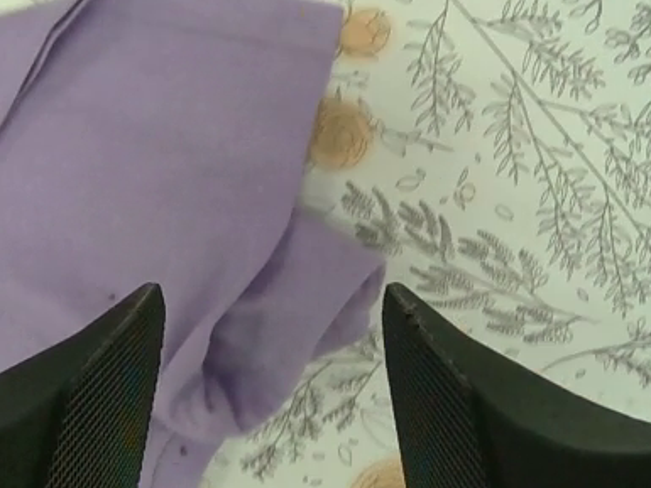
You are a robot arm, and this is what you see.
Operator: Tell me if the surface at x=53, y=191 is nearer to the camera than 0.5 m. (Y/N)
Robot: Y.
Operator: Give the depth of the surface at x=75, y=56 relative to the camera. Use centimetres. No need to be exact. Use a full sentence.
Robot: In camera coordinates, the surface at x=75, y=56 has a depth of 25 cm.
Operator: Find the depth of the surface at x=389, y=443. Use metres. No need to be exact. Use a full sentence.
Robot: Relative to the camera, the surface at x=389, y=443 sits at a depth of 0.29 m.
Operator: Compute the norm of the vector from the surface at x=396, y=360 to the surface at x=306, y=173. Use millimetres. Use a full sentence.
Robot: The distance separating the surface at x=396, y=360 and the surface at x=306, y=173 is roughly 136 mm.
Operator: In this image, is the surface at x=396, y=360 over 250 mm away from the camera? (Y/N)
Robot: N.
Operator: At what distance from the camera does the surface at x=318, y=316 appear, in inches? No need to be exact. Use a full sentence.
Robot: The range from the camera to the surface at x=318, y=316 is 10 in.
